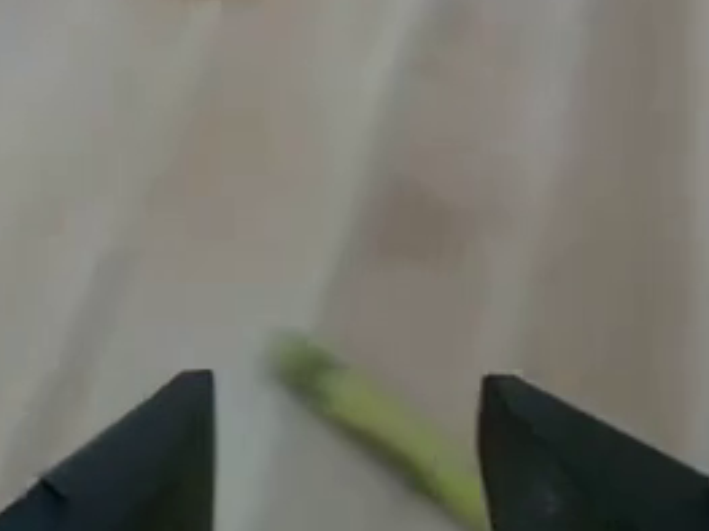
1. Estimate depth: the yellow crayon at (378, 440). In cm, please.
The camera is 17.3 cm from the yellow crayon at (378, 440).
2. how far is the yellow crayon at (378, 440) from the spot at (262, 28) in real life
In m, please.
Looks like 0.112 m.
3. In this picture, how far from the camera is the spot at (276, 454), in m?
0.169 m.
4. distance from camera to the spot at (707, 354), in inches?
It's roughly 7.6 in from the lens.
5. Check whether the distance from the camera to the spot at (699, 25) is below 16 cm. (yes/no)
no
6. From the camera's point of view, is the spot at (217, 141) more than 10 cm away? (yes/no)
yes
